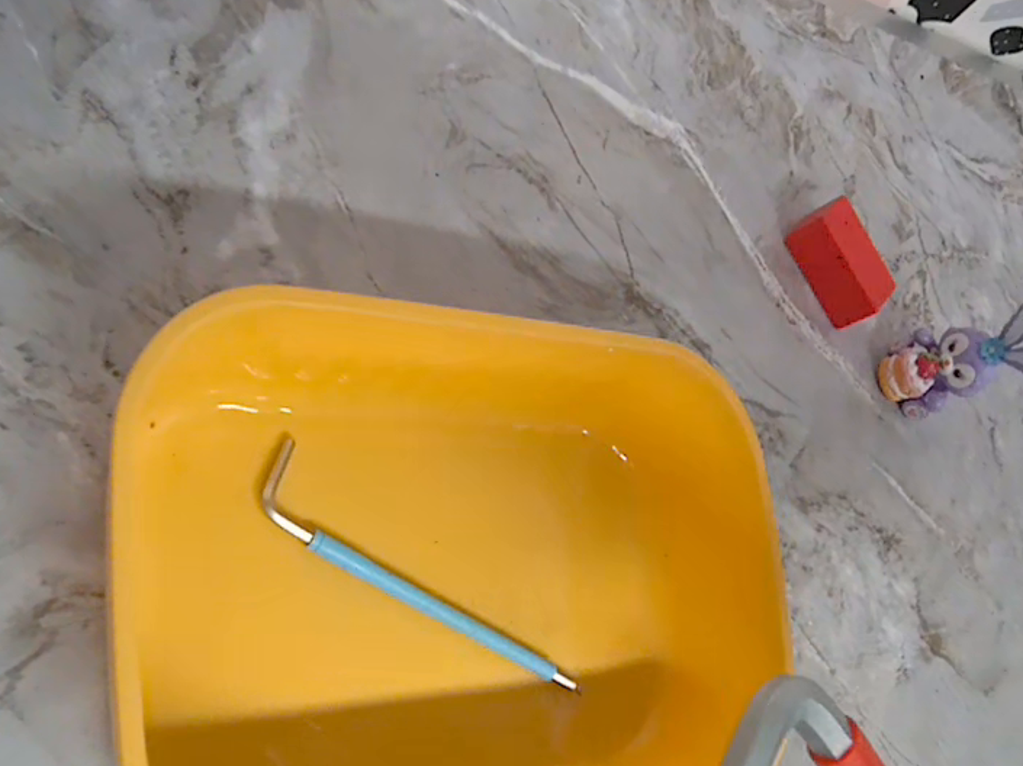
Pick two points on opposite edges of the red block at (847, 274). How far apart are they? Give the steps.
Real size ≈ 5.9 cm
Opposite edges: (812, 215), (872, 315)
Size in pixels = √((872 − 812)² + (315 − 215)²) = 117 px
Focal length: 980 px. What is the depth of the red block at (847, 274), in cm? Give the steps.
Distance from the camera = focal length × real size / size in pixels = 980 × 5.9 / 117 = 49.4 cm
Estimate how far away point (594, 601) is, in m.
0.397
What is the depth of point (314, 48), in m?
0.378
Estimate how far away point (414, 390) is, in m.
0.349
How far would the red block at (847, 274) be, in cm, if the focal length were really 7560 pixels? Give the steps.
Distance from the camera = focal length × real size / size in pixels = 7560 × 5.9 / 117 = 381.2 cm
